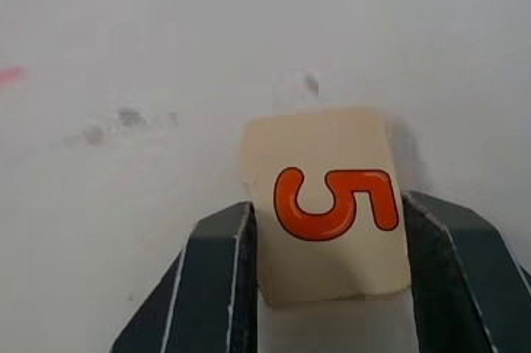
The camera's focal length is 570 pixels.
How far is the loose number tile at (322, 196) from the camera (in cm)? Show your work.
Physical size ≈ 3.5 cm
Endpoints: (311, 111), (337, 298)
Size in the image = √((337 - 311)² + (298 - 111)²) = 189 px
Distance = focal length · physical size / size in the image = 570 · 3.5 / 189 = 10.6 cm
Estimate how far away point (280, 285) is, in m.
0.099
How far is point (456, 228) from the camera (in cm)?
8.1
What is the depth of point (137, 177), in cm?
11.6
